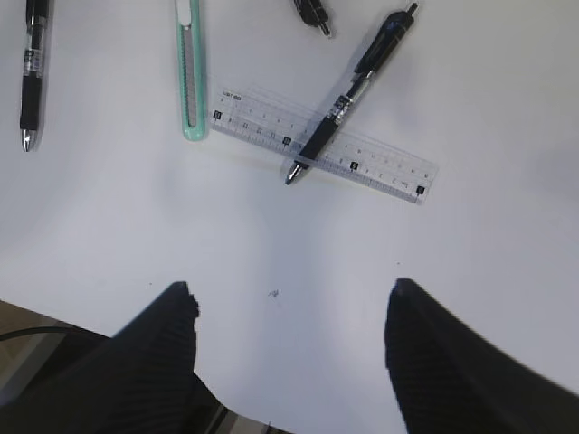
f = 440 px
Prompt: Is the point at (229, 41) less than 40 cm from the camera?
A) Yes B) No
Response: A

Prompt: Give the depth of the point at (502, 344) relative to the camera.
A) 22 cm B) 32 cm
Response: B

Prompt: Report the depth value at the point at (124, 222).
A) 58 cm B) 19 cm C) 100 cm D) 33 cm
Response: D

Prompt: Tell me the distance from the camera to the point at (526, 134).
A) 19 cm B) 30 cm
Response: B

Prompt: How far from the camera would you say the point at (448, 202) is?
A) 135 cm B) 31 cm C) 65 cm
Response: B

